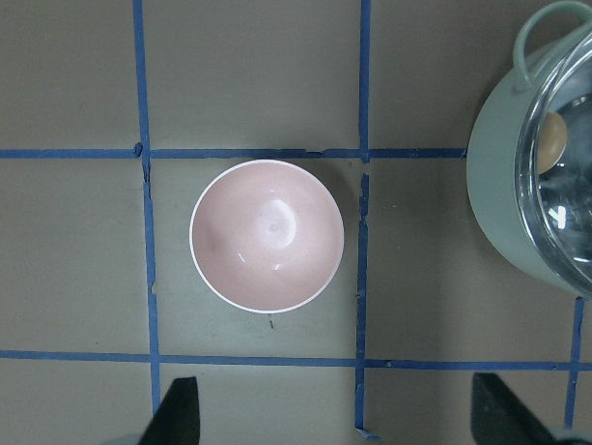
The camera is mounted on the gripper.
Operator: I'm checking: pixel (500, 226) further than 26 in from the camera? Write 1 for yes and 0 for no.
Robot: 0
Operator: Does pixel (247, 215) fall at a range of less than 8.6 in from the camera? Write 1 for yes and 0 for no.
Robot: 0
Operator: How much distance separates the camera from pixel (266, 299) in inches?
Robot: About 17.7 in.
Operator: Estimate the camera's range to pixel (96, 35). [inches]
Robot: That's 18.6 in.
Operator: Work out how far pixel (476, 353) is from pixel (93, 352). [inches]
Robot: About 17.4 in, straight-line.
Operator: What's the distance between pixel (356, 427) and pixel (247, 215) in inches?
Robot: Looks like 10.9 in.
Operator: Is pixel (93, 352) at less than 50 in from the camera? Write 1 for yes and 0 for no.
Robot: 1
